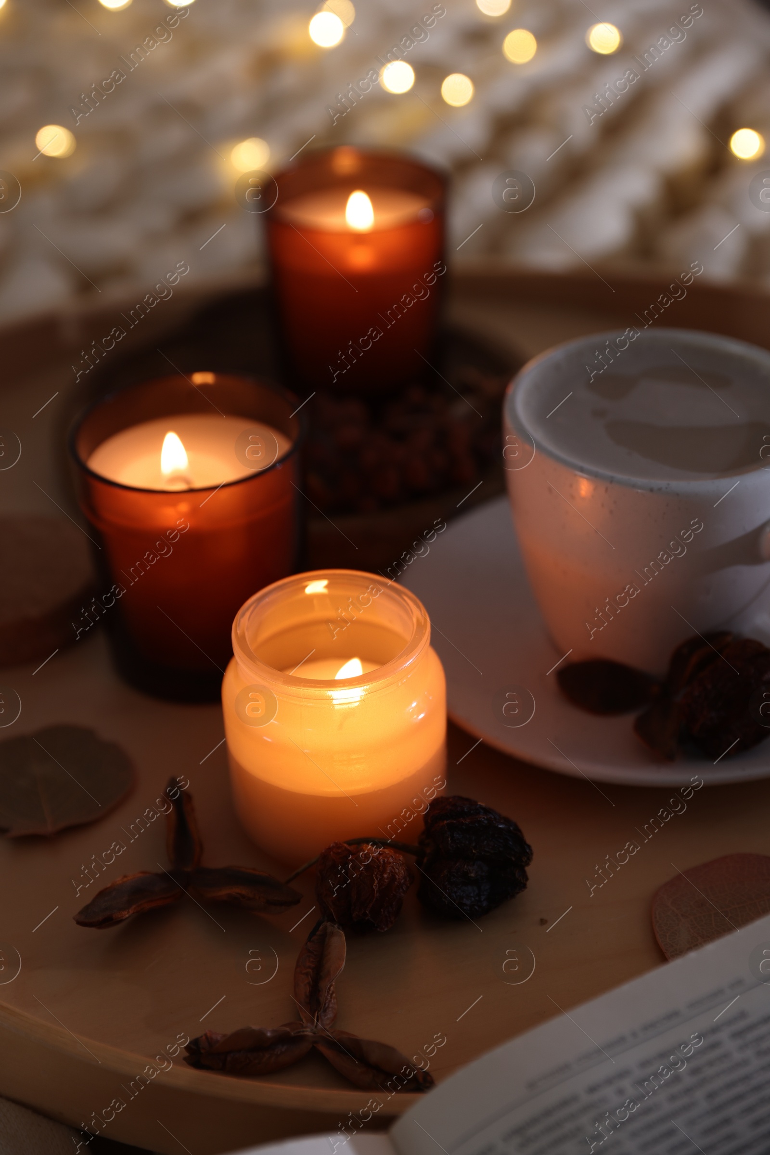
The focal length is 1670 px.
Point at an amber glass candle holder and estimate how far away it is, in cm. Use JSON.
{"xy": [187, 525], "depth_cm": 49.3}
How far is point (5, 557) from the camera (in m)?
0.561
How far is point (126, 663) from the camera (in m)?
0.531
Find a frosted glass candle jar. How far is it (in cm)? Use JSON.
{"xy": [333, 713], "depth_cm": 44.0}
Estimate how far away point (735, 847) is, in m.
0.471
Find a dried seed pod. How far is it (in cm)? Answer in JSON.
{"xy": [185, 878], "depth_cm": 45.5}
